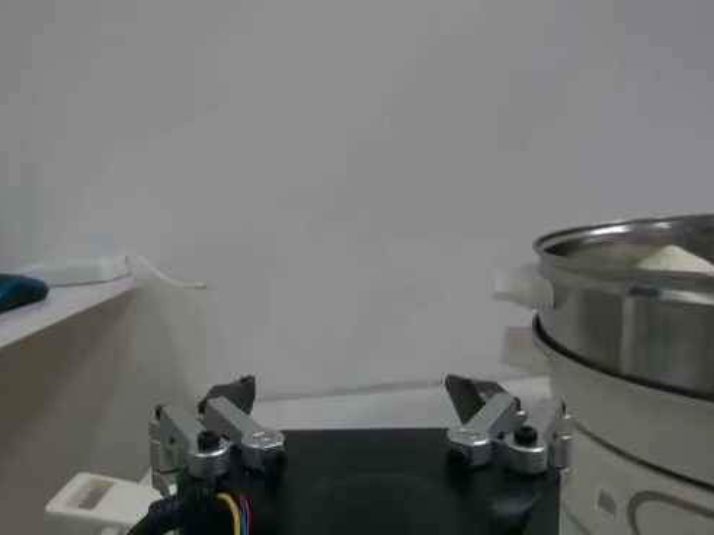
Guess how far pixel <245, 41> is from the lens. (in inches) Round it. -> I'd say 24 inches.
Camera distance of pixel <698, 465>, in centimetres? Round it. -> The camera is 29 centimetres from pixel <698, 465>.
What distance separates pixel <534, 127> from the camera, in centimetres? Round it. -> It's 63 centimetres away.
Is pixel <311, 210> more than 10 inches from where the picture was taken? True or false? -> True
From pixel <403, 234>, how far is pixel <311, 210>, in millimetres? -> My estimate is 128 millimetres.
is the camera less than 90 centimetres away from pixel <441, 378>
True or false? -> True
